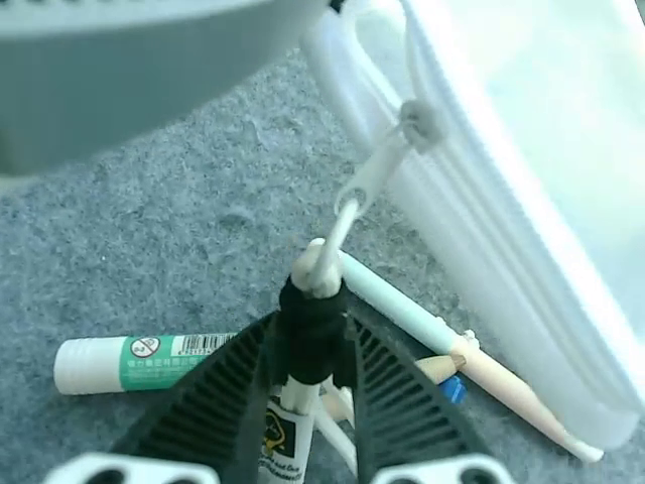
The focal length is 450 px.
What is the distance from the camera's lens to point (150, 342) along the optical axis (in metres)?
0.16

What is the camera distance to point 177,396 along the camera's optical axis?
8.7 centimetres

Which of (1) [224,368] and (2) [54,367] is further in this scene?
(2) [54,367]

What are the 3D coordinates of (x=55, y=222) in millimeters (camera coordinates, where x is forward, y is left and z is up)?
(189, 116, 8)

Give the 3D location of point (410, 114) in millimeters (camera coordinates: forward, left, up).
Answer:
(96, -16, 27)

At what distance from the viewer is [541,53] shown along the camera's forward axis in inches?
9.91

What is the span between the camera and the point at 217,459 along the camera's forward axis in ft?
0.25

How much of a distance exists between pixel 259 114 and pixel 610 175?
0.581 feet

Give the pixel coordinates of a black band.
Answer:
[313, 296]

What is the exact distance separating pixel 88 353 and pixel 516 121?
0.22 meters

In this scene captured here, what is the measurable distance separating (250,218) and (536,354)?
0.432ft

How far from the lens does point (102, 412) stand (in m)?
0.17

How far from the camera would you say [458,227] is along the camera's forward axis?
10.1 centimetres

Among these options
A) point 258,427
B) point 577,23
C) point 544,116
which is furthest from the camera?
point 577,23

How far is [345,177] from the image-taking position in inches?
8.29

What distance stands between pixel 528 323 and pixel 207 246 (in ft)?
0.44

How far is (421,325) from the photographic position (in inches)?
7.25

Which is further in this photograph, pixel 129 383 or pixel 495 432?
pixel 495 432
